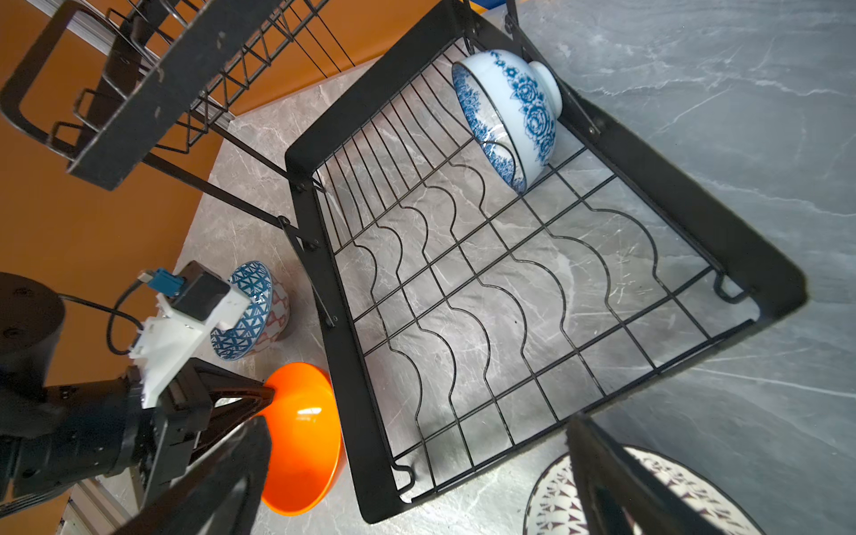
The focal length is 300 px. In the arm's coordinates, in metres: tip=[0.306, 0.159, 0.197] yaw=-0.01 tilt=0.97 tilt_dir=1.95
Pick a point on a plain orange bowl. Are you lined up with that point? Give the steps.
Plain orange bowl: at (301, 440)
Where the gripper would land if lowered straight down: (523, 407)
Offset right in the picture ≈ -0.218 m
Offset up in the picture ≈ -0.029 m
Picture right, in the arm's axes = (cos(yaw), sin(yaw)) = (cos(-0.01), sin(-0.01)) = (1.000, -0.010)
Picture up, in the arm's axes = (-sin(yaw), cos(yaw)) = (0.010, 1.000)
Move = offset right × picture right + offset up × picture up = -0.218 × (1.000, -0.010) + (-0.029) × (0.010, 1.000) = (-0.218, -0.027) m
New position = tip + move = (0.306, 0.159) + (-0.218, -0.027) = (0.088, 0.132) m
Length of the move = √((-0.218)² + (-0.027)²) = 0.220 m
Lined up (within 0.02 m)? 0.220 ≥ 0.02, so no
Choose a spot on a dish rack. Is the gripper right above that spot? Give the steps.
Dish rack: at (763, 259)
Where the gripper would land if lowered straight down: (523, 407)
Offset right in the picture ≈ 0.144 m
Offset up in the picture ≈ 0.071 m
Picture right, in the arm's axes = (cos(yaw), sin(yaw)) = (cos(-0.01), sin(-0.01)) = (1.000, -0.010)
Picture up, in the arm's axes = (-sin(yaw), cos(yaw)) = (0.010, 1.000)
Move = offset right × picture right + offset up × picture up = 0.144 × (1.000, -0.010) + 0.071 × (0.010, 1.000) = (0.145, 0.070) m
New position = tip + move = (0.306, 0.159) + (0.145, 0.070) = (0.451, 0.229) m
Length of the move = √(0.145² + 0.070²) = 0.161 m
Lined up (within 0.02 m)? 0.161 ≥ 0.02, so no
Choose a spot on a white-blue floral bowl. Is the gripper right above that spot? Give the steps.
White-blue floral bowl: at (514, 110)
Where the gripper would land if lowered straight down: (523, 407)
Offset right in the picture ≈ 0.038 m (measured parallel to the ground, though from here the point appears left of the landing spot)
Offset up in the picture ≈ 0.179 m
Picture right, in the arm's axes = (cos(yaw), sin(yaw)) = (cos(-0.01), sin(-0.01)) = (1.000, -0.010)
Picture up, in the arm's axes = (-sin(yaw), cos(yaw)) = (0.010, 1.000)
Move = offset right × picture right + offset up × picture up = 0.038 × (1.000, -0.010) + 0.179 × (0.010, 1.000) = (0.040, 0.179) m
New position = tip + move = (0.306, 0.159) + (0.040, 0.179) = (0.346, 0.338) m
Length of the move = √(0.040² + 0.179²) = 0.183 m
Lined up (within 0.02 m)? 0.183 ≥ 0.02, so no
